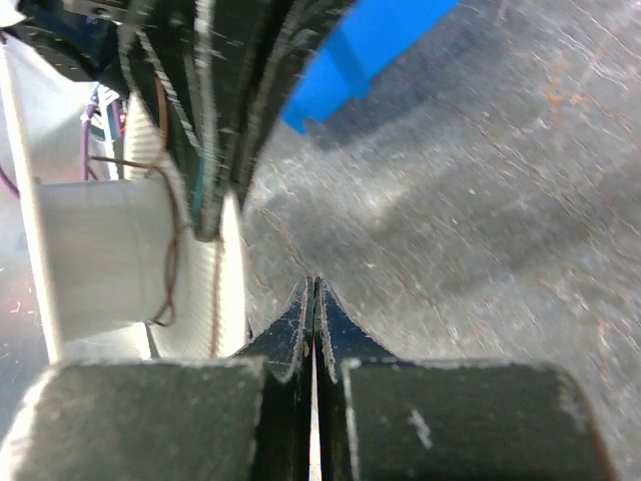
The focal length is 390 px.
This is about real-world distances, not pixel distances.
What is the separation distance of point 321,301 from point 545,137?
0.25 metres

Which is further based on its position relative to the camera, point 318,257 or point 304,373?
point 318,257

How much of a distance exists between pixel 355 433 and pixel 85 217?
0.18 meters

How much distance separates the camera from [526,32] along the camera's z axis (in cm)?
30.2

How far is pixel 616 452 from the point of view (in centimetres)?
23.9

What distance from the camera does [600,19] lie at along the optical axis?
283 mm

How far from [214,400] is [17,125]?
13.7cm

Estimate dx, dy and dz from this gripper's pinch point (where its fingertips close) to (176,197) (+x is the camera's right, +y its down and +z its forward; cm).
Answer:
(-6.8, -3.9, 4.3)

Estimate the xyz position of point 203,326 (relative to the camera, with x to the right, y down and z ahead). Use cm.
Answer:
(-5.4, 4.0, 18.5)

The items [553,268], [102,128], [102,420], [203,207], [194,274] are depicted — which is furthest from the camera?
[102,128]

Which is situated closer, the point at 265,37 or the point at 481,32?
the point at 265,37

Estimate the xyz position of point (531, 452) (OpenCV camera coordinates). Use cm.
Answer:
(1.6, 1.6, 2.9)

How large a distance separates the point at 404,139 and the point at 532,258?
0.14 meters

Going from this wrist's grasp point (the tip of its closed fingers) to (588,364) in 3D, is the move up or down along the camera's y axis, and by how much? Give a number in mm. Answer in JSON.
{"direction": "down", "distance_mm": 62}

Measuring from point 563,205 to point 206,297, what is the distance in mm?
247

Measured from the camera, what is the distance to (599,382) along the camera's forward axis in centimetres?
24.8

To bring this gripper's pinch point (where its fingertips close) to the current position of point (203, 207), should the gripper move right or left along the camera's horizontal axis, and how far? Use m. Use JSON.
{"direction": "left", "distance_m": 0.042}

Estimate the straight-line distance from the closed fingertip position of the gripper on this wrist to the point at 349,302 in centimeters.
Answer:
17.8

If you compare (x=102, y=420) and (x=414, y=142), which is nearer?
(x=102, y=420)

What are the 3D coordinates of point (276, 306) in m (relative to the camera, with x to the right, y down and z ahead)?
(-0.037, 0.058, 0.348)

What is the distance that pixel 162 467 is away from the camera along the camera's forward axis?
0.094 ft

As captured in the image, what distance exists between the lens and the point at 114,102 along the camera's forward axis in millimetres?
485

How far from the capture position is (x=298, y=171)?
1.188 ft

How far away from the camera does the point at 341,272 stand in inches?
12.97

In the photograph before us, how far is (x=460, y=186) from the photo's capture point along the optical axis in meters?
0.30

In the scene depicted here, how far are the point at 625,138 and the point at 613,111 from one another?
0.02 m

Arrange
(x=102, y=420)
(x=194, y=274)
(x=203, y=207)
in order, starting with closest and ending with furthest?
(x=102, y=420), (x=203, y=207), (x=194, y=274)
